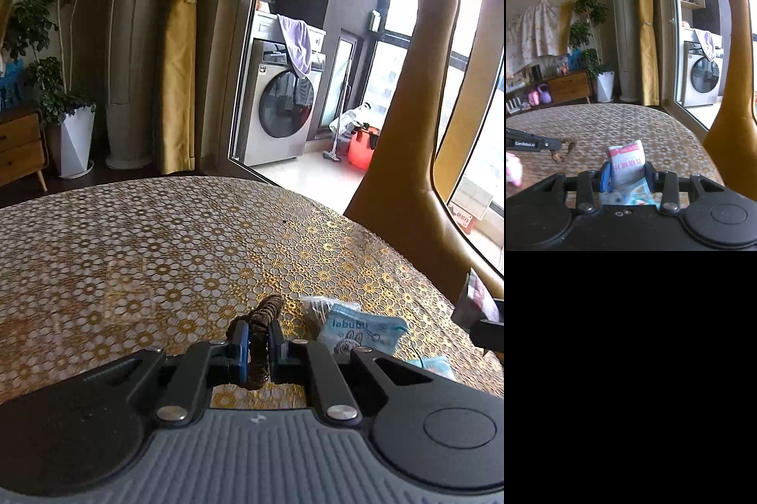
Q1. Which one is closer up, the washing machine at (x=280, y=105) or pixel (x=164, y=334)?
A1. pixel (x=164, y=334)

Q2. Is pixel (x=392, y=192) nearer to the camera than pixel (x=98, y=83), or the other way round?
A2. pixel (x=392, y=192)

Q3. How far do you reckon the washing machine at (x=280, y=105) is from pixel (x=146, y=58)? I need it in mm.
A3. 854 mm

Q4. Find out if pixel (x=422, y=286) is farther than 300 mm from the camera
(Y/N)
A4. Y

